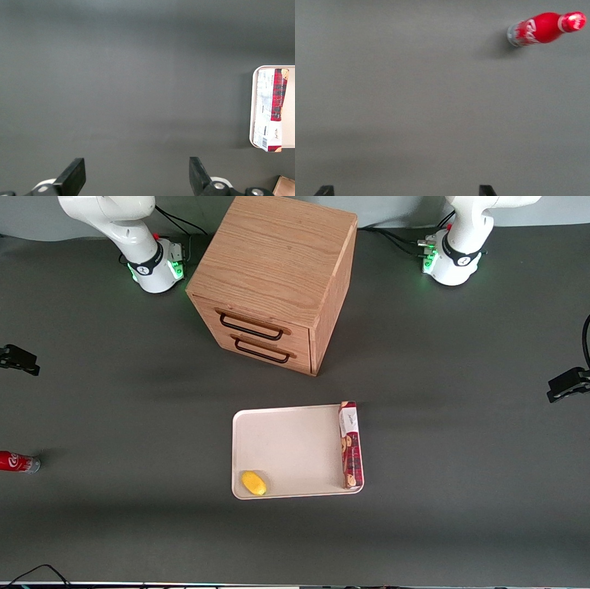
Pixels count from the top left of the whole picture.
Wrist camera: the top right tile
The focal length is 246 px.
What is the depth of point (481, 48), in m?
0.520
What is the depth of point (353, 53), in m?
0.506
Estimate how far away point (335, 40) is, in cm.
50.0
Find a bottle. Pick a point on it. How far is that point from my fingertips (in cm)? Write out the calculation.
Where the fingertips would meet: at (403, 189), depth ≈ 15.5 cm
Bottle: at (545, 28), depth ≈ 39.4 cm
Ahead = object depth - fingertip depth = 39.4 - 15.5 = 23.9 cm
Right of the fingertips ≈ 21.4 cm
Down from the fingertips ≈ -17.9 cm
Total distance = sqrt(ahead^2 + right^2 + down^2) = sqrt(23.9^2 + 21.4^2 + (-17.9)^2) = 36.7 cm
